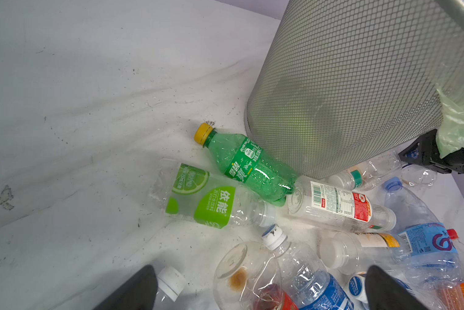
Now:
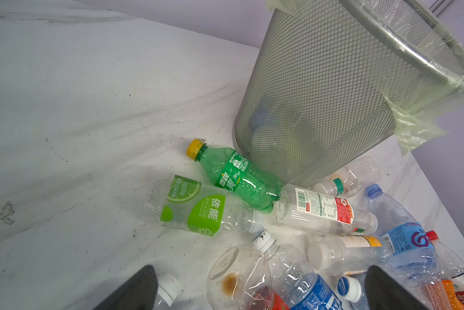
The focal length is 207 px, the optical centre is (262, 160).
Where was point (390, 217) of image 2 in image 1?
[408, 213]
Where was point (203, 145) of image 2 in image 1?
[212, 131]
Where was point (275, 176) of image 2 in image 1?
[289, 166]
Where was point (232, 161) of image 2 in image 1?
[244, 150]
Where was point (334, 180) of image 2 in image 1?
[352, 172]
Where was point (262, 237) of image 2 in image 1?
[273, 233]
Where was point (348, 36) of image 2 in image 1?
[403, 6]
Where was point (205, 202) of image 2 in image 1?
[213, 194]
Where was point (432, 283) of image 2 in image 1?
[449, 287]
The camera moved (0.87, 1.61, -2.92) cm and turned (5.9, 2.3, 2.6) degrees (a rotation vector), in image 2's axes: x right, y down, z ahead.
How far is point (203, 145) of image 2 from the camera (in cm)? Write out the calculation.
Match in image 1: (212, 131)
Lens distortion: small
Without the rotation = (212, 131) rotated by (-5.9, -2.3, -2.6) degrees = (203, 155)
Disparity in y = 155 - 145 = 10 px
Pixels from centre = 155 - 160 = -5 px
Depth = (focal length * move down - pixels from centre * move ahead) / disparity = (207 * 1.61 - (-5) * (-2.92)) / 10 = (333.27 - 14.6) / 10 = 318.67 / 10 = 31.9 cm
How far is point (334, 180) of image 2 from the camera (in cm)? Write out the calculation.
Match in image 1: (352, 172)
Lens distortion: small
Without the rotation = (352, 172) rotated by (-5.9, -2.3, -2.6) degrees = (344, 189)
Disparity in x = 344 - 334 = 10 px
Pixels from centre = 344 - 262 = 82 px
Depth = (focal length * move right - pixels from centre * move ahead) / disparity = (207 * 0.87 - 82 * (-2.92)) / 10 = (180.09 - (-239.44)) / 10 = 419.53 / 10 = 42.0 cm
